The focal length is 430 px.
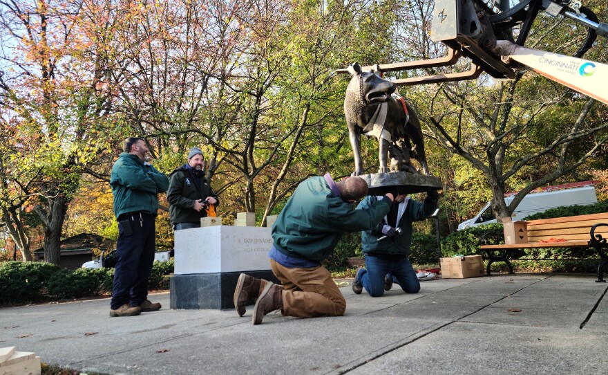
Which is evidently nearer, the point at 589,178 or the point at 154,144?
the point at 154,144

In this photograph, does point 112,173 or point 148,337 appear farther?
point 112,173

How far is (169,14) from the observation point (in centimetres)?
1183

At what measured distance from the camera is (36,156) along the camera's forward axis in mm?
10625

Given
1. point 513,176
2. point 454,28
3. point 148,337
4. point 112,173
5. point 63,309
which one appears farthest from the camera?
point 513,176

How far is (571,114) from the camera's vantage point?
45.5 feet

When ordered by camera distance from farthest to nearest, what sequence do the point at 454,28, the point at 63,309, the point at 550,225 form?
the point at 550,225 > the point at 63,309 > the point at 454,28

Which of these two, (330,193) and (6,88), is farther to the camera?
(6,88)

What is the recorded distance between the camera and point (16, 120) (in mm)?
12688

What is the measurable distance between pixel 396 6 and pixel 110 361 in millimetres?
12498

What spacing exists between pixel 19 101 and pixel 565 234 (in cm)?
1356

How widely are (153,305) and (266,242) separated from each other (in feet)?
5.58

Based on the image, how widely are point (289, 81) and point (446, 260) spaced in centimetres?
548

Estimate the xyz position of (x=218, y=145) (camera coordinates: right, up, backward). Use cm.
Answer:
(-218, 107, -1092)

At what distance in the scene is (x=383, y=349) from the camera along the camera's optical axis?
2701 mm

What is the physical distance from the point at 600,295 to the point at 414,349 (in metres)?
3.74

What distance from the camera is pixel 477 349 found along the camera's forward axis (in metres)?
2.65

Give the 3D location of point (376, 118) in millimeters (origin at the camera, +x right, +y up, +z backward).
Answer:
(748, 706, -4387)

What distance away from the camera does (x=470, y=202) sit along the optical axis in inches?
987

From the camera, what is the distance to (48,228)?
14.4m

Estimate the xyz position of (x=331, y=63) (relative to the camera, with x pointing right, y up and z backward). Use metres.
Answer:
(0.72, 3.20, -11.02)

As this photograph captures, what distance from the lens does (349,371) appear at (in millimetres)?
2316

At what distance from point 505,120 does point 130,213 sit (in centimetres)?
1196
